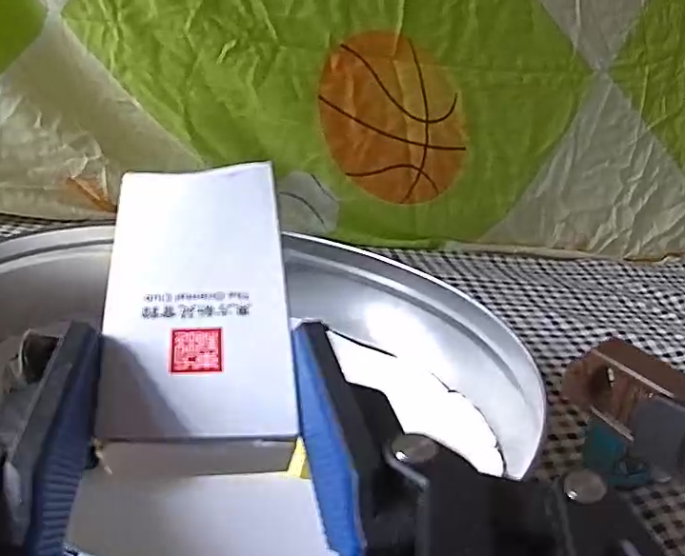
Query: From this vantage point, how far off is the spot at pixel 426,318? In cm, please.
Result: 31.8 centimetres from the camera.
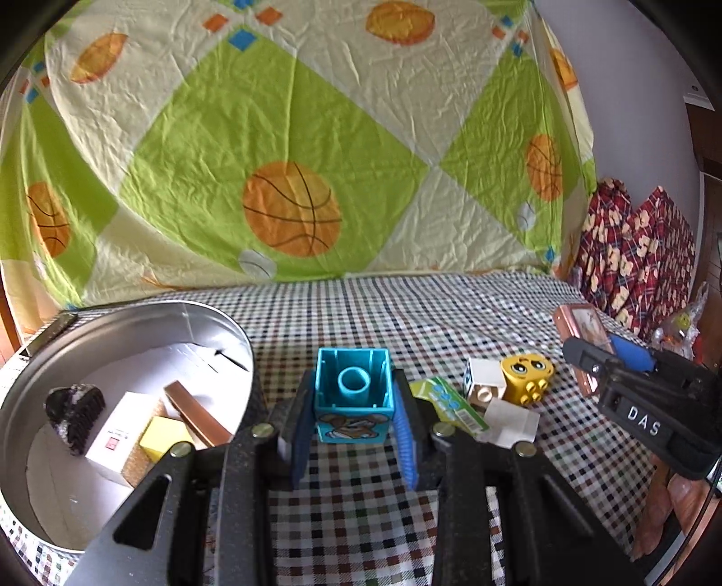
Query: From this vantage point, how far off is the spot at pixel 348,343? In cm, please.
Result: 31.6 centimetres from the camera.
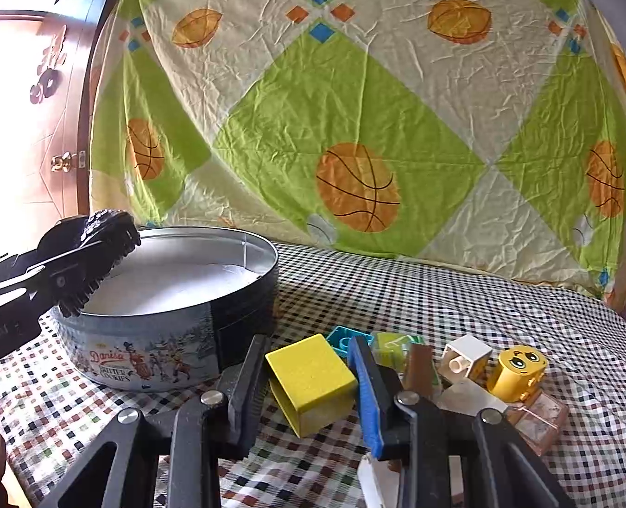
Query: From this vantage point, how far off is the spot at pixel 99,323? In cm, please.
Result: 14.6 centimetres from the camera.
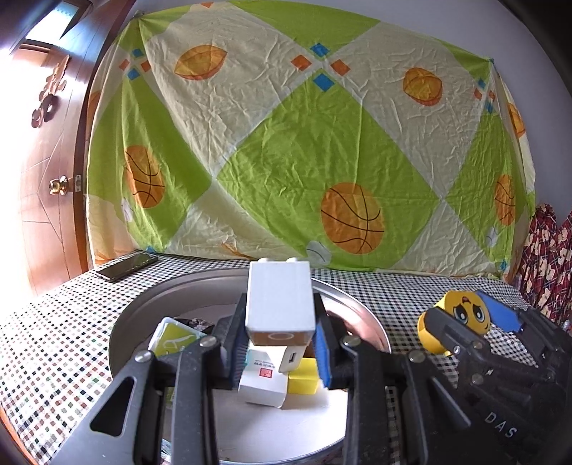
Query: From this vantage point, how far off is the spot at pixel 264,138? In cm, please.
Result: 42.3 centimetres from the camera.
